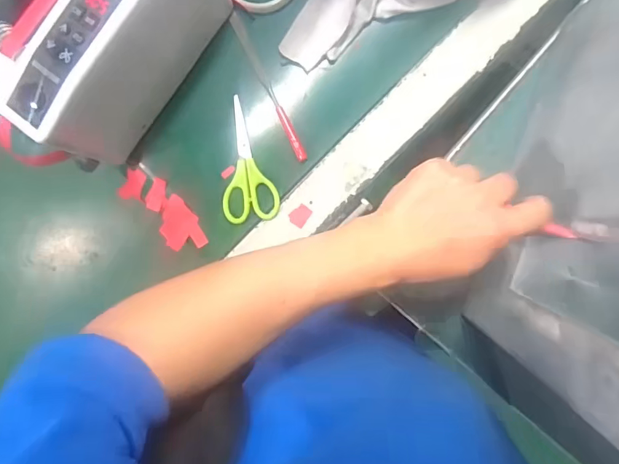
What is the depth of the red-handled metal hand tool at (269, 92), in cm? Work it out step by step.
Edge pixels: (232, 13), (304, 162)
True size across the line of sight ≈ 17.0 cm
Apparent size = √((304 − 232)² + (162 − 13)²) = 165 px
Focal length ≈ 450 px
Distance from the camera = focal length × true size ÷ apparent size = 450 × 17.0 ÷ 165 = 46.4 cm
